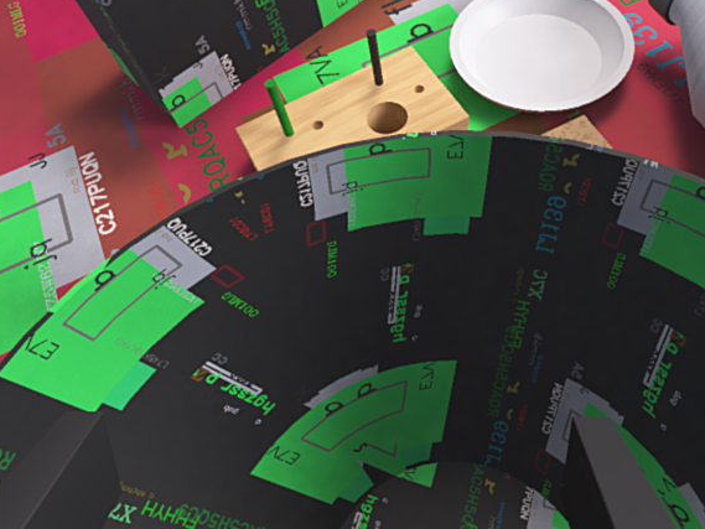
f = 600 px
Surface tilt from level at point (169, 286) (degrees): 72°
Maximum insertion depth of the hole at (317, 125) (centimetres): 0.4 cm
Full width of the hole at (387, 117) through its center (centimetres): 1.9 cm
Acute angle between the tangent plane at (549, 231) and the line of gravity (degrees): 21°
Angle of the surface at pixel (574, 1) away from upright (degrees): 34°
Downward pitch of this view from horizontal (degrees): 62°
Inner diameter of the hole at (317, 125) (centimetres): 0.5 cm
